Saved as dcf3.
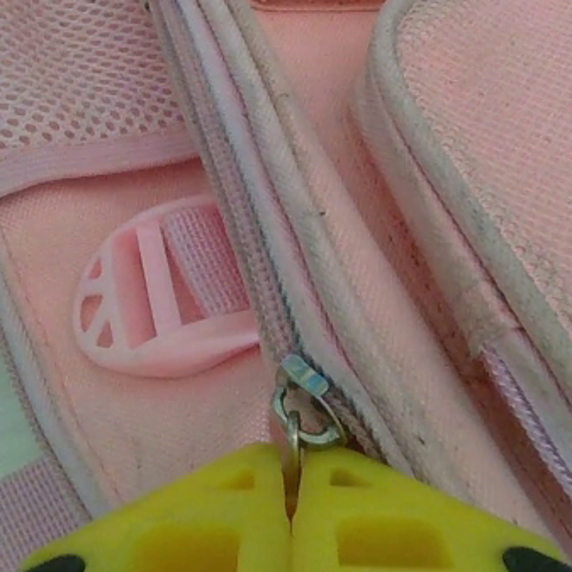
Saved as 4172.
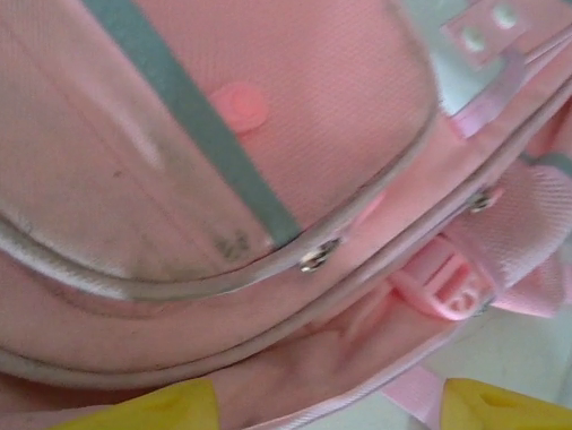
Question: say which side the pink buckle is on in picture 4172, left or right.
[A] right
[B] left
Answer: [A] right

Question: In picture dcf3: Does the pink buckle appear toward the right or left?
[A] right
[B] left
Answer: [B] left

